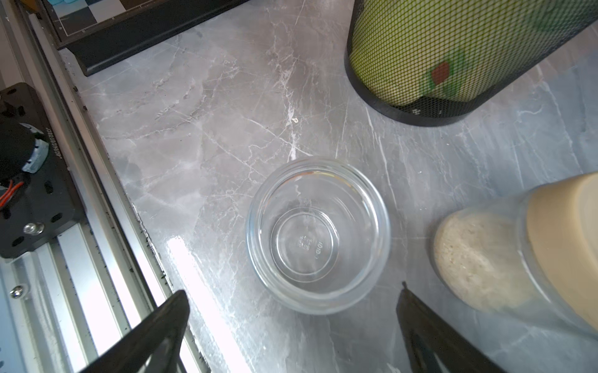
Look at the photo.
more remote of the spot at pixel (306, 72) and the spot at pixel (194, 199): the spot at pixel (306, 72)
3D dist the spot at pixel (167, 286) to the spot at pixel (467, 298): 0.267m
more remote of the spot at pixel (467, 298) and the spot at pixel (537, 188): the spot at pixel (467, 298)
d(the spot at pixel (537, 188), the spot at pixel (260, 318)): 0.216m
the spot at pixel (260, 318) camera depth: 0.188m
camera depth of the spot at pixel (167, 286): 0.197m
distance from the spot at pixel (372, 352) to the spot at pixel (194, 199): 0.215m
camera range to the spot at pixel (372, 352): 0.181m
